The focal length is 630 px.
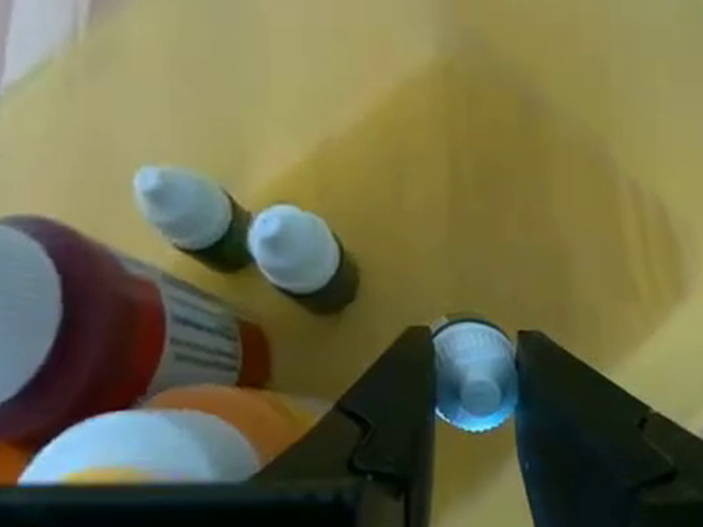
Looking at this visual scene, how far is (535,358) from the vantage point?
90 millimetres

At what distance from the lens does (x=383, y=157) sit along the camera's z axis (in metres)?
0.176

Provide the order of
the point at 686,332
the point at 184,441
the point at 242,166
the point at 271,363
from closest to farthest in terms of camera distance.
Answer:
the point at 184,441
the point at 686,332
the point at 271,363
the point at 242,166

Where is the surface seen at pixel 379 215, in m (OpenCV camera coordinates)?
(0.008, -0.013, 0.172)

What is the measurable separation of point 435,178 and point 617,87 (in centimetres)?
5.7

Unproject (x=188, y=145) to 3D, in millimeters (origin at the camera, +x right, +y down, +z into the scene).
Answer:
(-48, -35, 192)

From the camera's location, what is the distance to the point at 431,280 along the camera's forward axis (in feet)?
0.537

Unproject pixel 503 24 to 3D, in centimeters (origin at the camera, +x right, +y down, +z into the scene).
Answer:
(4.5, -7.1, 17.9)

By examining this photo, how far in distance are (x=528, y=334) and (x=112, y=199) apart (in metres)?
0.138

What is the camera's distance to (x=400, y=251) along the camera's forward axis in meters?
0.168

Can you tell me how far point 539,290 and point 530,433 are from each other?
0.074 metres

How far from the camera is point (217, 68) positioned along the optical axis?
0.197m

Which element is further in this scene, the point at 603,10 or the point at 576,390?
the point at 603,10

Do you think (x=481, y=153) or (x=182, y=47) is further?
(x=182, y=47)

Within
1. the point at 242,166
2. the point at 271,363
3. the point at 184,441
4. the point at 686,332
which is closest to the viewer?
the point at 184,441

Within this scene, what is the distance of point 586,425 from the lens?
0.069 m

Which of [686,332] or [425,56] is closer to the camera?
[686,332]

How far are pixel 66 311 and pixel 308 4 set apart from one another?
13.6cm

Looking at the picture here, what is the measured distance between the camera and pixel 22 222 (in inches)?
4.06

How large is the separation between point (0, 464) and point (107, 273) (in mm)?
31

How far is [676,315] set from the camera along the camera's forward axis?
146 millimetres

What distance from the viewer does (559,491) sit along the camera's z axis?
76mm

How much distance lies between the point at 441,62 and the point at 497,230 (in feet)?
0.178
